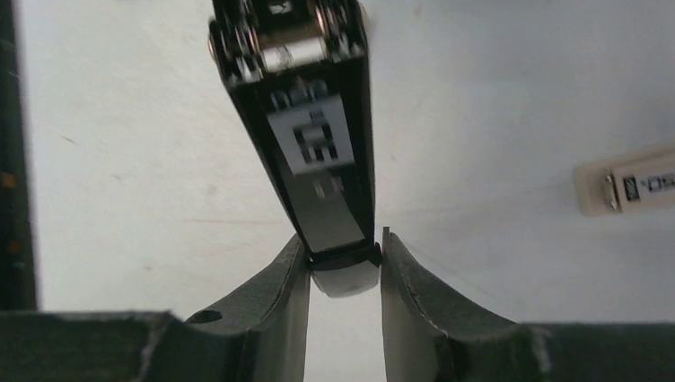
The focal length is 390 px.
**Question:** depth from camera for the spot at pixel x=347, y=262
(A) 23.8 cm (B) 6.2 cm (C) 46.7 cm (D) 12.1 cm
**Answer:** (D)

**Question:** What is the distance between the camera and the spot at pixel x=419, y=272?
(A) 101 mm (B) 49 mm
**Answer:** (A)

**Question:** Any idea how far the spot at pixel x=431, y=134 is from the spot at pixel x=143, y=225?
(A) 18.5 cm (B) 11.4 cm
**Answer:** (A)

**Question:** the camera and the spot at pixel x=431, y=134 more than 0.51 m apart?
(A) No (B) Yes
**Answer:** (A)

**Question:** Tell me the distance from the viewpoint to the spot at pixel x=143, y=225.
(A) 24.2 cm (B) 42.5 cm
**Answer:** (A)

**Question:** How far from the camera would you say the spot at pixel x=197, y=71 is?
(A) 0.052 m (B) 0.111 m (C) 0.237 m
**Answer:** (C)

